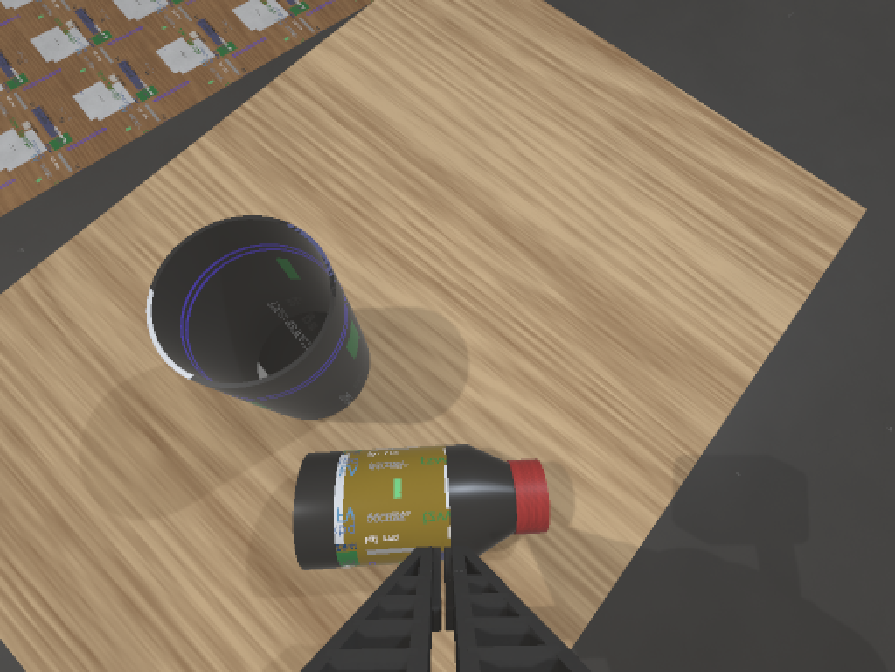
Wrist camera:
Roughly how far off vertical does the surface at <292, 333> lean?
90°
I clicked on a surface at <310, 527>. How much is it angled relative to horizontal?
14°
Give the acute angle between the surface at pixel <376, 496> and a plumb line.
79°
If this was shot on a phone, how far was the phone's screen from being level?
17°
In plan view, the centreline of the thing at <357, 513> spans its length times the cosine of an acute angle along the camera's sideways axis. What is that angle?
3°
